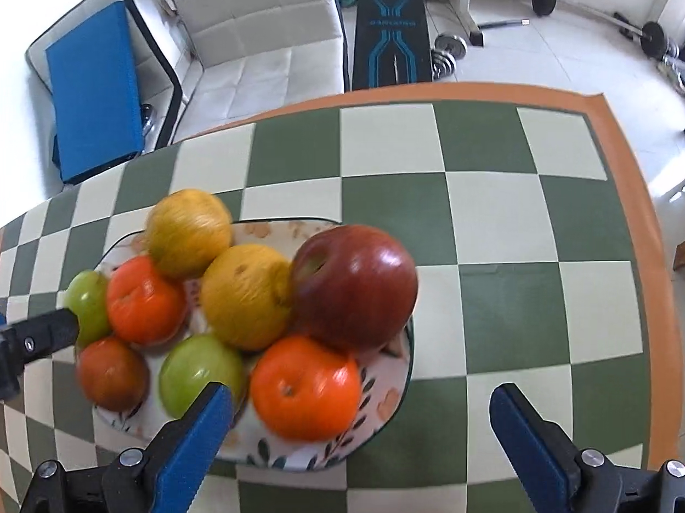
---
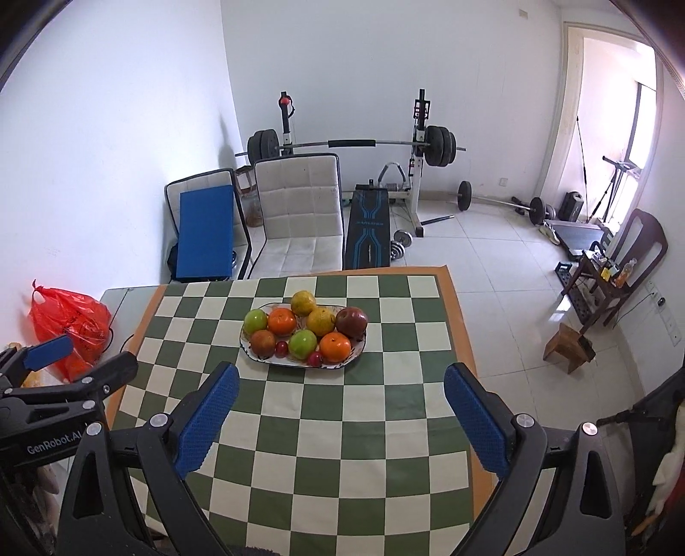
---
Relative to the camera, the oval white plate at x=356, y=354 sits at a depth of 0.52m.
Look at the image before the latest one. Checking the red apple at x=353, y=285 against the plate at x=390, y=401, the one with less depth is the red apple.
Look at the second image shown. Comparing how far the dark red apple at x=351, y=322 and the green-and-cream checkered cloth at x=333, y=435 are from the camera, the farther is the dark red apple.
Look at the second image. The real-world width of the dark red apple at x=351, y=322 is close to 0.06m.
